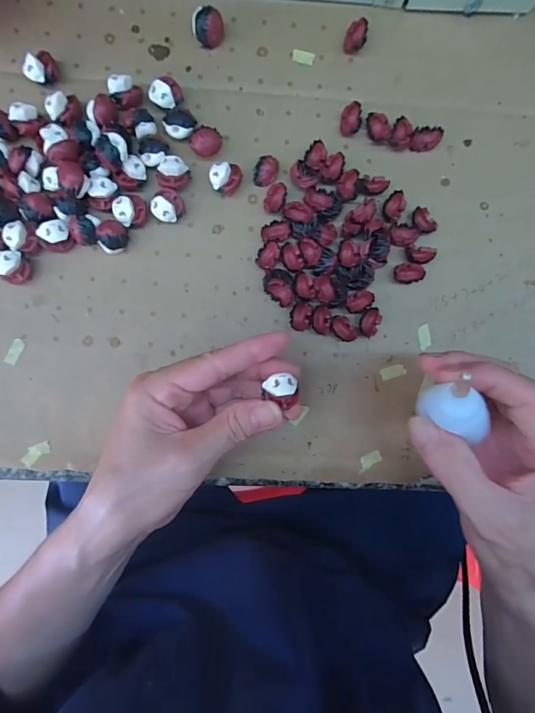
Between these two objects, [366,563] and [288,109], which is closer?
[288,109]

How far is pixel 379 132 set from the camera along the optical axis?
10.46 inches

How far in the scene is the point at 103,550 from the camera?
7.96 inches

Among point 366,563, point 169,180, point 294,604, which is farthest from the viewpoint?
point 366,563

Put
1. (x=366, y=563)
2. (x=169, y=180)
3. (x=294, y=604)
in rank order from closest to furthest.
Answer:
(x=169, y=180)
(x=294, y=604)
(x=366, y=563)

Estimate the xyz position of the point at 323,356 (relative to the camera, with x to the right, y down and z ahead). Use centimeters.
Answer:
(3.7, 0.0, 26.4)

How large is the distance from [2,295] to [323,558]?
13.15 inches

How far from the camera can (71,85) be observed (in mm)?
263

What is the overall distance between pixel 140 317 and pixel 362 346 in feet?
0.482

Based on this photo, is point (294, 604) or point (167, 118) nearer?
point (167, 118)

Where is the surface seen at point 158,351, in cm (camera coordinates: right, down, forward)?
(-7.1, -0.3, 26.1)

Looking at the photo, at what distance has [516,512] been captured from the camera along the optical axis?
0.185 m

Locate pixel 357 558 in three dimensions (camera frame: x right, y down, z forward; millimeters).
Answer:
(88, 197, 390)

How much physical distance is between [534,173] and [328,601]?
0.347 metres

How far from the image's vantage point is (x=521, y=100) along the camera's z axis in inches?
10.74

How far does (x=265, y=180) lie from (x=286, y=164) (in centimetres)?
2.1

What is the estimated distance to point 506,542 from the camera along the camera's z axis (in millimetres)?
185

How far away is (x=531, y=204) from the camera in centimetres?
27.0

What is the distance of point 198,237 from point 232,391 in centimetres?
10.7

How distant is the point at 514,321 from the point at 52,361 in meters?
0.307

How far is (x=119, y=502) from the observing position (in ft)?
0.633

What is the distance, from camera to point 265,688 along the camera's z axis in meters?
0.212
